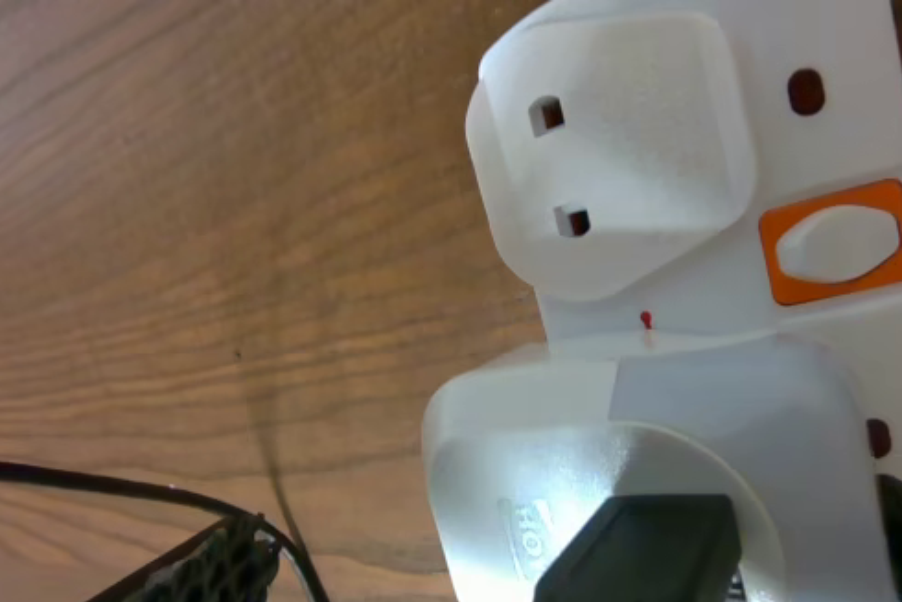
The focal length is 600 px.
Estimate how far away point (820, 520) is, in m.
0.069
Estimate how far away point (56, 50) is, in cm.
20.6
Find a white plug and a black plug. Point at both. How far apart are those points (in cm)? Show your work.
White plug: at (612, 146), depth ≈ 9.8 cm
Black plug: at (628, 599), depth ≈ 5.3 cm
Offset in the image plane ≈ 5.4 cm
Depth offset = 9.8 - 5.3 = 4.5 cm
Distance = √(offset in the image plane² + depth offset²) = √(5.4² + 4.5²) = 7.0 cm
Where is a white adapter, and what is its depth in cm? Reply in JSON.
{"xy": [694, 155], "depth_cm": 9.2}
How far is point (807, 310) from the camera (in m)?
0.093
